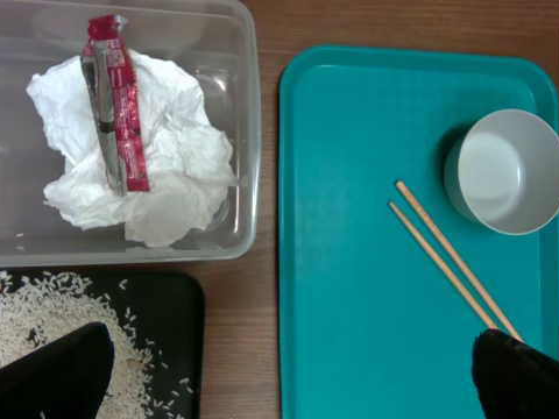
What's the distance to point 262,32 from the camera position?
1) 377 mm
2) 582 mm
1)
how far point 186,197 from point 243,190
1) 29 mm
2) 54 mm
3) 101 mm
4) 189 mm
2)
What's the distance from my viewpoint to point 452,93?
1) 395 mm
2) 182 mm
1)
